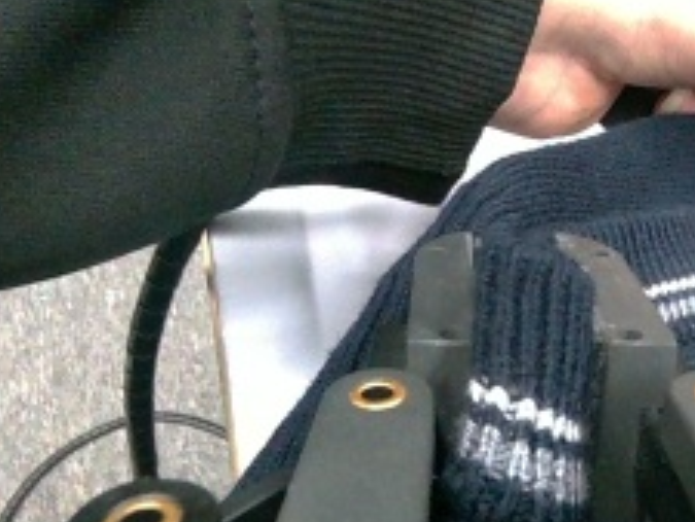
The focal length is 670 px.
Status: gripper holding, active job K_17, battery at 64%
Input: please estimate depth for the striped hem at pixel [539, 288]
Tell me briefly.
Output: Roughly 0.084 meters.
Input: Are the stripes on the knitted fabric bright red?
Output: No, they're white.
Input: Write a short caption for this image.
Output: Gripper pinching a striped navy knit
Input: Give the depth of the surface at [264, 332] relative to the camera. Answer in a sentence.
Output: It's about 0.244 meters away.
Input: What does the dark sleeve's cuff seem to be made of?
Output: Ribbed knit fabric
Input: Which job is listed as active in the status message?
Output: K_17
